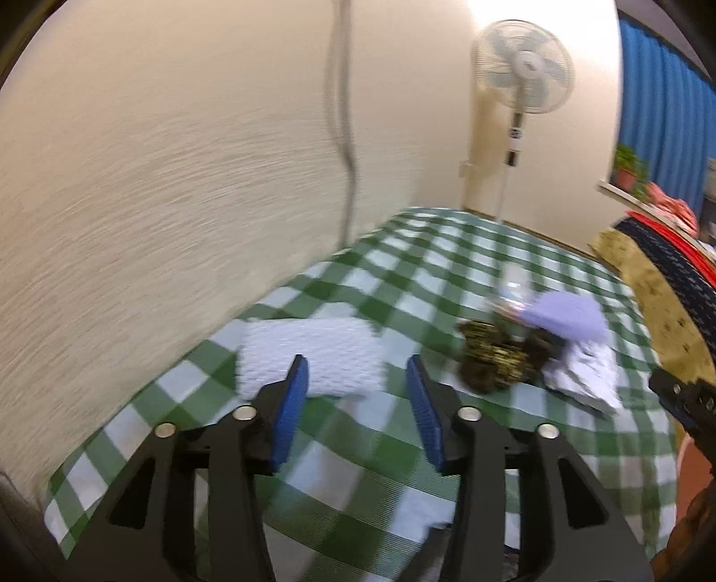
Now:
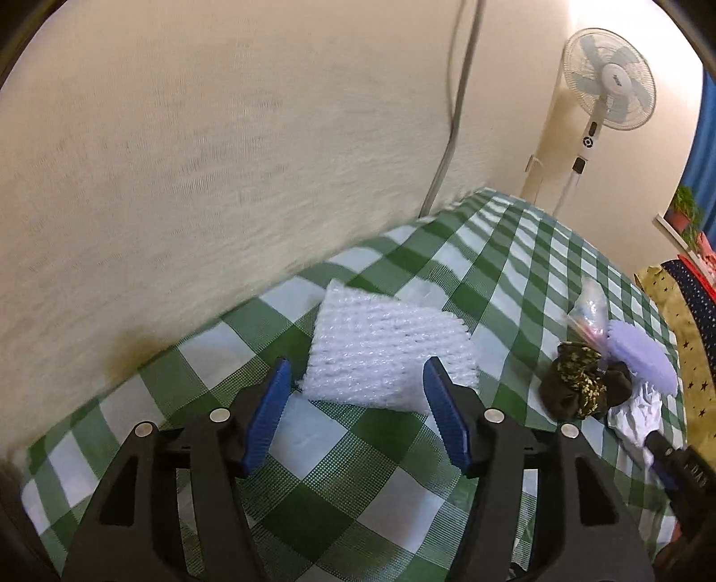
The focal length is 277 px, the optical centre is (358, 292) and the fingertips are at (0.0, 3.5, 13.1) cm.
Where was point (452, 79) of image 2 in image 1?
[335, 127]
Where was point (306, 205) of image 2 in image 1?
[231, 263]
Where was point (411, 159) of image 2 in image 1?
[316, 205]
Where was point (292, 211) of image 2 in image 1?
[221, 270]
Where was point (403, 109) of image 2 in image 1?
[294, 168]
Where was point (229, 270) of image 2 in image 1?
[182, 322]
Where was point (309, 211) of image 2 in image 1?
[236, 267]
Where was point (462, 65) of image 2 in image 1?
[340, 111]
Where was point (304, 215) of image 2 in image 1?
[232, 271]
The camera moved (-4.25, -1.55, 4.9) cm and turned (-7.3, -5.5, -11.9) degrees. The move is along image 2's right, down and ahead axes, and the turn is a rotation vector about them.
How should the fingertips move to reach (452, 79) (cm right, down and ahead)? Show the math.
In image 1: (335, 127)
Lens distortion: too large to triangulate
Estimated depth ≈ 18.1 cm
Right of the camera ≈ 8.4 cm
Down from the camera ≈ -18.9 cm
From the fingertips = (right, down, depth) − fingertips = (8.4, -18.9, 18.1) − (0.0, 3.5, 13.1) = (8.4, -22.4, 5.0) cm
Is that point where the fingertips would close? no
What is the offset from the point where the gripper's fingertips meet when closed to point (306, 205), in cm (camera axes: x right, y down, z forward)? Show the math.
In image 1: (231, 263)
Lens distortion: too large to triangulate
Estimated depth ≈ 15.7 cm
Right of the camera ≈ -3.1 cm
Down from the camera ≈ -5.2 cm
From the fingertips = (right, down, depth) − fingertips = (-3.1, -5.2, 15.7) − (0.0, 3.5, 13.1) = (-3.1, -8.7, 2.6) cm
Is that point where the fingertips would close? no
